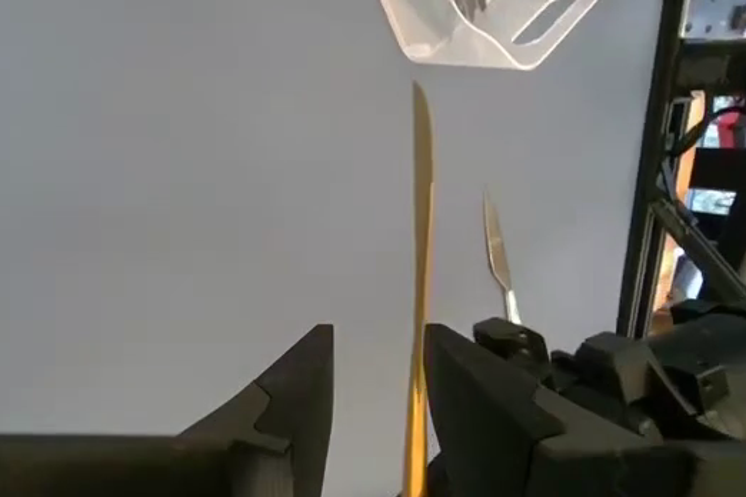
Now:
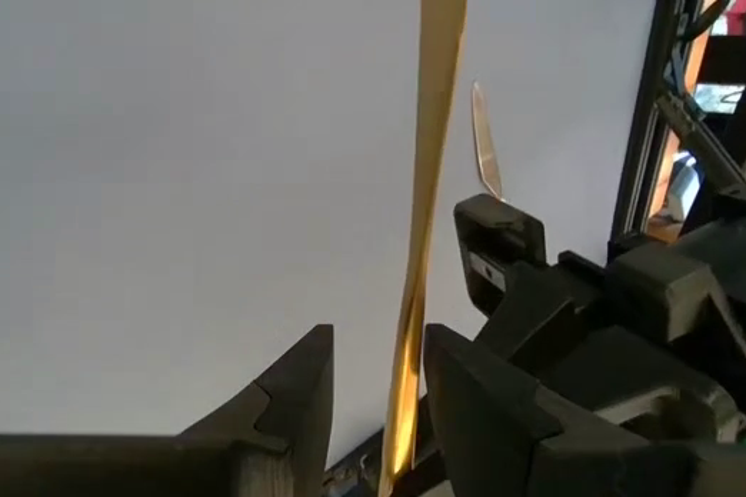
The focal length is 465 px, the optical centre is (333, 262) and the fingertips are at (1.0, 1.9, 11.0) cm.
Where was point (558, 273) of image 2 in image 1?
[551, 367]
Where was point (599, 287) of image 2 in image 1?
[576, 373]
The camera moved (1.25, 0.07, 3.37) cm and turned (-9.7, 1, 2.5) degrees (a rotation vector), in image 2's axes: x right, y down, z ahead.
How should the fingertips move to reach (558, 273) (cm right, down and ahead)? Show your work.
Match in image 1: (551, 367)
Lens distortion: small, but the shift is too small to rely on once the turn is undone
Depth ~ 14.5 cm
Right of the camera = (x - centre x) * depth / focal length = (558 - 333) * 14.5 / 465 = 7.0 cm
Down from the camera = (y - centre y) * depth / focal length = (273 - 262) * 14.5 / 465 = 0.3 cm
Offset = (right, down, depth) - fingertips = (7.0, 0.3, 14.5) - (1.0, 1.9, 11.0) = (6.0, -1.6, 3.5) cm
Would the fingertips close on that exact spot? no
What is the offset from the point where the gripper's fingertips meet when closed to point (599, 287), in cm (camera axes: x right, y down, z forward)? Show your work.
Match in image 1: (576, 373)
Lens distortion: too large to triangulate
Depth ~ 13.6 cm
Right of the camera = (x - centre x) * depth / focal length = (599 - 333) * 13.6 / 465 = 7.8 cm
Down from the camera = (y - centre y) * depth / focal length = (287 - 262) * 13.6 / 465 = 0.7 cm
Offset = (right, down, depth) - fingertips = (7.8, 0.7, 13.6) - (1.0, 1.9, 11.0) = (6.8, -1.2, 2.6) cm
Would the fingertips close on that exact spot? no
